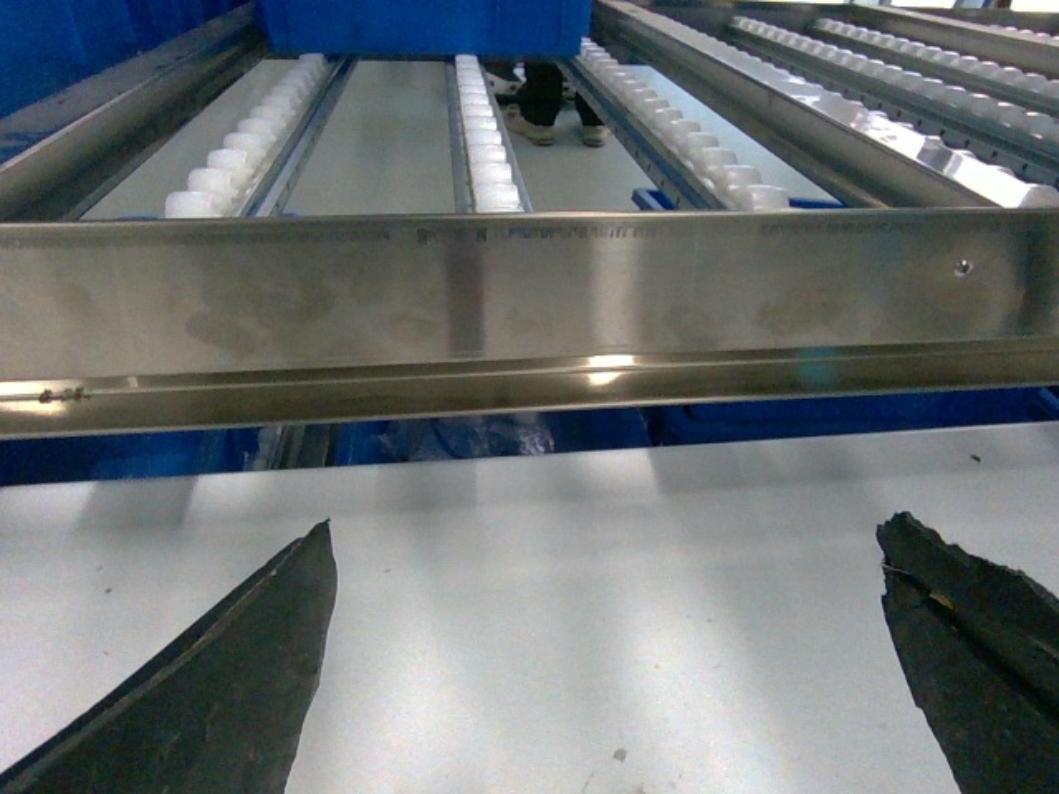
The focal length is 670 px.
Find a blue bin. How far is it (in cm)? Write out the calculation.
Position in the image: (517, 28)
Endpoints: (265, 28), (588, 28)
Size in pixels = 588 − 265 = 323 px
Actual size ≈ 32.3 cm
Distance from the camera = focal length × actual size ÷ size in pixels = 670 × 32.3 ÷ 323 = 67.0 cm
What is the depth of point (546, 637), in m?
0.32
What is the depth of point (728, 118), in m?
0.57
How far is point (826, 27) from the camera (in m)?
1.06
